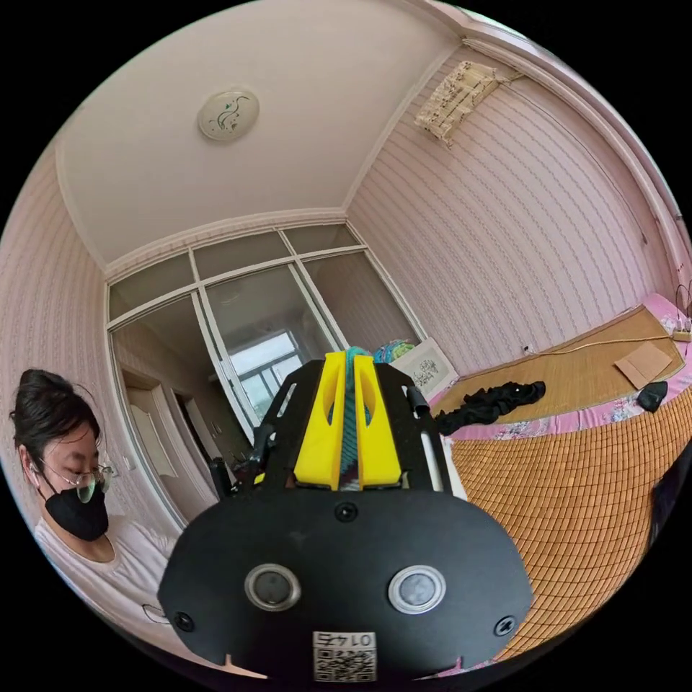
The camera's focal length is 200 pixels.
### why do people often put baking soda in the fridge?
it helps absorb unpleasant smells.

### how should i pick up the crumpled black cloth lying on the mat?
pinch a fold and lift gently

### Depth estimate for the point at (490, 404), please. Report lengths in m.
1.01 meters.

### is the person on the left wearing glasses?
yes, they are

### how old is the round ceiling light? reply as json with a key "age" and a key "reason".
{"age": null, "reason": "can't tell the light's age from a photo"}

